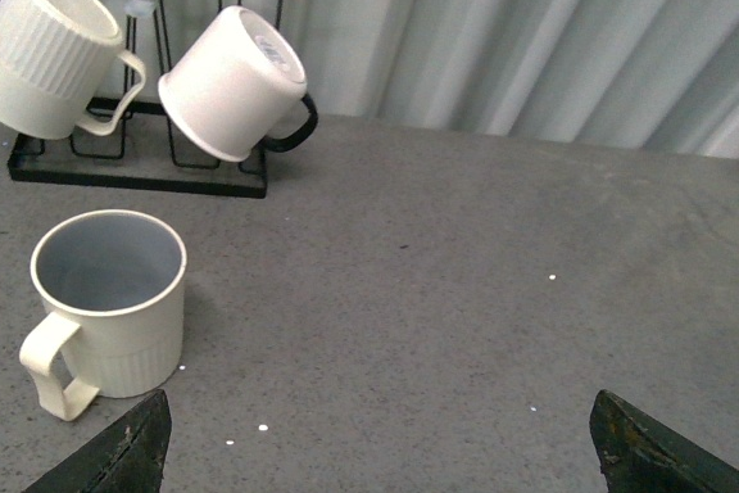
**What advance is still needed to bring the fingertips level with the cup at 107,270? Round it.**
22 cm.

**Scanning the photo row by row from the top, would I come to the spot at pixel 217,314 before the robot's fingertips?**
Yes.

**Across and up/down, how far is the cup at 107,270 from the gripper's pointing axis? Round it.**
Left 15 cm, down 9 cm.

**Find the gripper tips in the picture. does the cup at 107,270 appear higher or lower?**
Higher.

